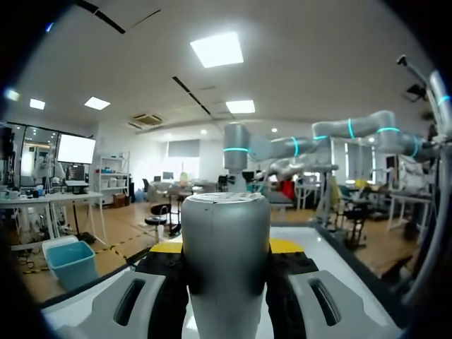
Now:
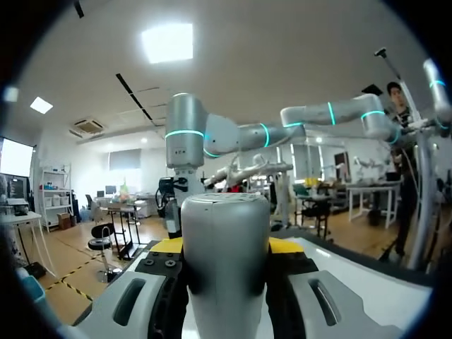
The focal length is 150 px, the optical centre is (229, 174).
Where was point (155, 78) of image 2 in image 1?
[210, 79]
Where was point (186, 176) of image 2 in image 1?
[234, 175]
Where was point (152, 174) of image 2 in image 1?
[211, 162]
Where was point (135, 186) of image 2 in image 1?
[192, 172]
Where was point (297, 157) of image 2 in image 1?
[350, 156]
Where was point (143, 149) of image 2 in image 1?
[203, 139]
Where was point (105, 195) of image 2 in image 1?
[162, 180]
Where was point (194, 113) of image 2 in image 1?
[241, 136]
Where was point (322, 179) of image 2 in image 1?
[372, 181]
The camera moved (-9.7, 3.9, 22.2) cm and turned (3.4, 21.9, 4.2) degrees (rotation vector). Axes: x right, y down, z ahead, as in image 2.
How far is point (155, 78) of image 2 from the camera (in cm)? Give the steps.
Match in image 1: (210, 79)
Lens distortion: too large to triangulate
Depth by eye: about 175.7 cm
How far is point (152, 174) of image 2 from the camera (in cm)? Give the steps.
Match in image 1: (211, 162)
Lens distortion: too large to triangulate
Depth by eye: about 417.9 cm
